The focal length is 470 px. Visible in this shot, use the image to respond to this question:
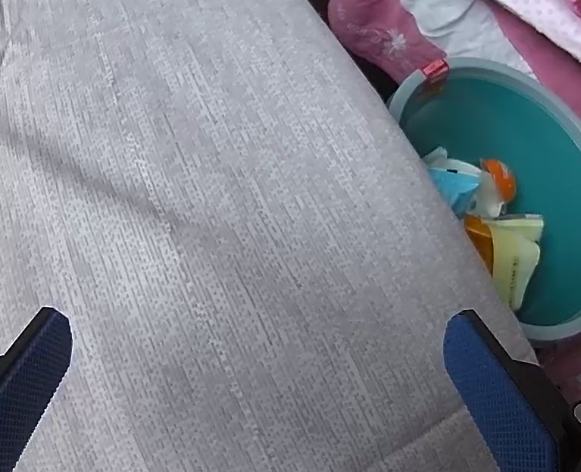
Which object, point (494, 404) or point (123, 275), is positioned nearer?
point (494, 404)

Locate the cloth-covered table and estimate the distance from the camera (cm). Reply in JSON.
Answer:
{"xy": [132, 165], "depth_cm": 20.0}

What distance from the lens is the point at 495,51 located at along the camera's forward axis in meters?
0.470

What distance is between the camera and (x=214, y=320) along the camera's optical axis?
0.592ft

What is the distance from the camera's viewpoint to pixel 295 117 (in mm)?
225

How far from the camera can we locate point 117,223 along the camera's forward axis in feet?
0.612

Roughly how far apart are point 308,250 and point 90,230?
3.69 inches

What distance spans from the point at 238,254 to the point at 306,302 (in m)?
0.034

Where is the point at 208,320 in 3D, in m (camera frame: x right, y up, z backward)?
(-0.032, -0.034, -0.180)

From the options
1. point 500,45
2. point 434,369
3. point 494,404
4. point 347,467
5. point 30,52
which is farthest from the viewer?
point 500,45

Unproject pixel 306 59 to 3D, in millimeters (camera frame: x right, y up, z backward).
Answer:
(10, 95, -240)

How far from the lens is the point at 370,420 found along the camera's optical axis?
0.177 m

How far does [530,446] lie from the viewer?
0.235ft

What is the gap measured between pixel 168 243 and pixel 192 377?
5.6cm

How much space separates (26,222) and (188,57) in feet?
0.390

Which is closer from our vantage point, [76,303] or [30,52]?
[76,303]

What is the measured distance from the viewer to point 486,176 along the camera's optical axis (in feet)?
1.328

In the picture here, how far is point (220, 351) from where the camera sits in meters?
0.177
